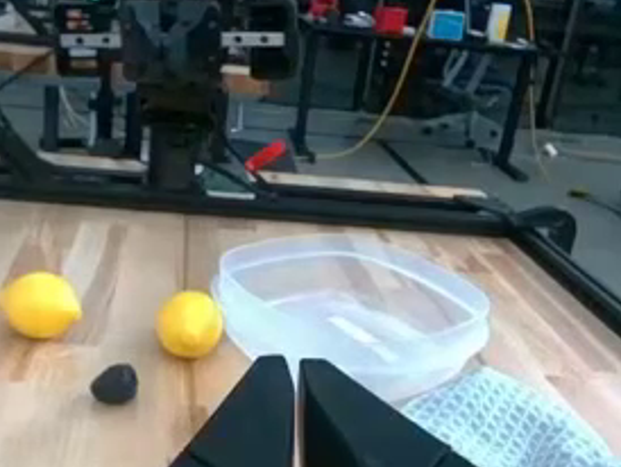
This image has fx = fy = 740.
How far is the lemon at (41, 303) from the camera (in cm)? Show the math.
Actual size ~ 4.4 cm
Opposite edges: (10, 325), (68, 286)
Apparent size = sqrt((68 - 10)**2 + (325 - 286)**2) = 70 px
Depth = focal length * actual size / apparent size = 740 * 4.4 / 70 = 46.5 cm
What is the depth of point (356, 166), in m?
4.073
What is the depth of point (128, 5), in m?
0.534
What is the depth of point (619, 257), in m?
3.439
